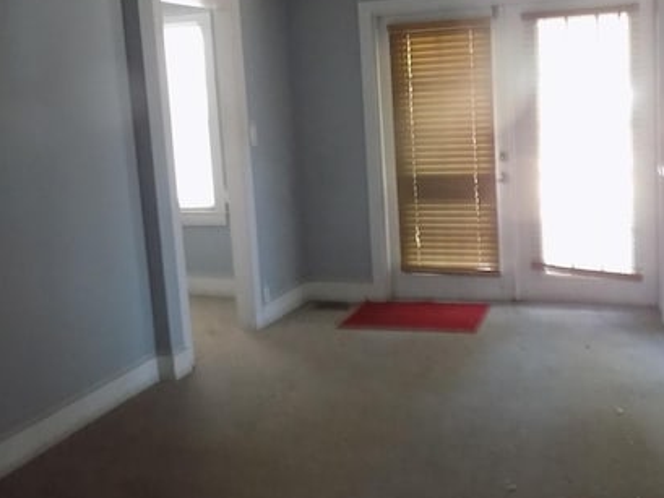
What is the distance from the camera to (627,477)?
2980 mm

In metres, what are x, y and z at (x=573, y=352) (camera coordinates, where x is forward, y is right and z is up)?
(4.37, 1.29, -0.55)

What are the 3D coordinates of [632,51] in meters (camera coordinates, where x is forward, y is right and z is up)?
(4.87, 1.82, 1.20)

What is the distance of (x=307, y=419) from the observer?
12.2 feet

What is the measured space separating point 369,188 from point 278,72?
1.01 metres

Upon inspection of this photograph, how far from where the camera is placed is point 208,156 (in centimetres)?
602

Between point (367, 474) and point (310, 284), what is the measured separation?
2824 millimetres

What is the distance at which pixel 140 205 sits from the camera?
13.6 ft

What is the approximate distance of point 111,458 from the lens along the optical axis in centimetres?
345

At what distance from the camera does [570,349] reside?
14.5ft

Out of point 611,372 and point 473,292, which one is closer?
point 611,372

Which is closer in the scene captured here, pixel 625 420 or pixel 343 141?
pixel 625 420

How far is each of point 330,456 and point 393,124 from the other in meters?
2.82

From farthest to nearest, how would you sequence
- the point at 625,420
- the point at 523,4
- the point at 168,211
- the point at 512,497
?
the point at 523,4, the point at 168,211, the point at 625,420, the point at 512,497

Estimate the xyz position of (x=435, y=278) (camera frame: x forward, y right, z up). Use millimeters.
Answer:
(5642, 719, -200)

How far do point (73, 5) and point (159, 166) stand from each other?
89 centimetres

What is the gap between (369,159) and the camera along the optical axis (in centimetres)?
557

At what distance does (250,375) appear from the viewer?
4342mm

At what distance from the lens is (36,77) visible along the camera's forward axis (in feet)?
11.3

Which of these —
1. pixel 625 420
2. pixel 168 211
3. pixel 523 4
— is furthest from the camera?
pixel 523 4

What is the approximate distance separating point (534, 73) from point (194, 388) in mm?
2877

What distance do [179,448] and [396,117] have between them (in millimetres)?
2884

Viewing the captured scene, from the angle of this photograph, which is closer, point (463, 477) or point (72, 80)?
point (463, 477)
